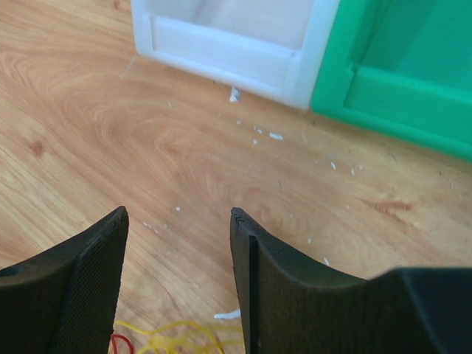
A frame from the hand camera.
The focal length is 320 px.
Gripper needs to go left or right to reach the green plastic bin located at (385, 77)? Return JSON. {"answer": "right"}
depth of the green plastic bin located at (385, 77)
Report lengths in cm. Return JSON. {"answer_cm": 14.0}
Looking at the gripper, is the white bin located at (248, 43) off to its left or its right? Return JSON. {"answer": "right"}
